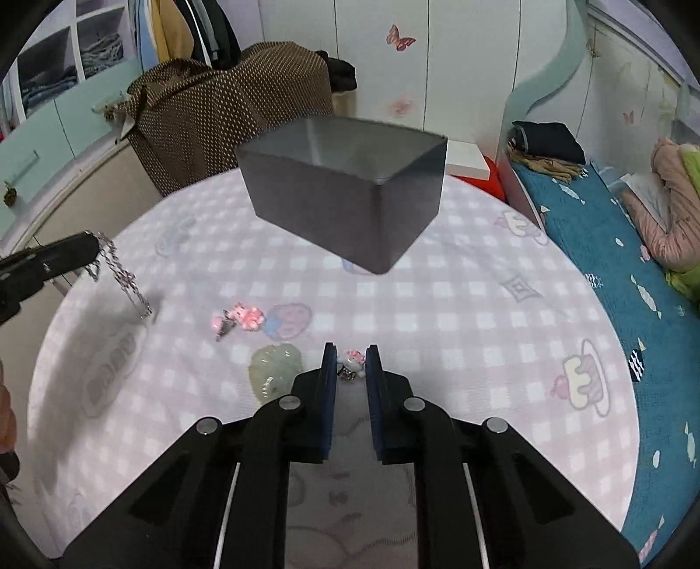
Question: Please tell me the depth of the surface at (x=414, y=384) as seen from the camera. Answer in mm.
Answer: 129 mm

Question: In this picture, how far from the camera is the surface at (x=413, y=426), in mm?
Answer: 73 mm

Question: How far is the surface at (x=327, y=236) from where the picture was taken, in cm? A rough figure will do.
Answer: 18 cm

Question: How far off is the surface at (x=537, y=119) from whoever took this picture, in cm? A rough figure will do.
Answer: 83 cm

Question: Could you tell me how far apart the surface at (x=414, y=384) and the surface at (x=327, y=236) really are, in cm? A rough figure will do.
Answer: 11 cm

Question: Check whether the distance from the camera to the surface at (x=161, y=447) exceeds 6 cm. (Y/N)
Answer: Y

